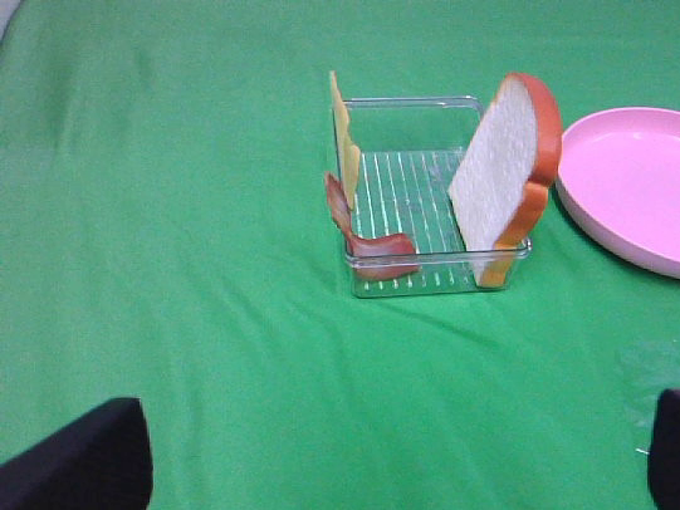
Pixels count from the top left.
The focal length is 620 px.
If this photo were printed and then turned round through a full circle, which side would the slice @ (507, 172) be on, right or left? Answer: right
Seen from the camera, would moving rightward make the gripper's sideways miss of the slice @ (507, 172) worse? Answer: no
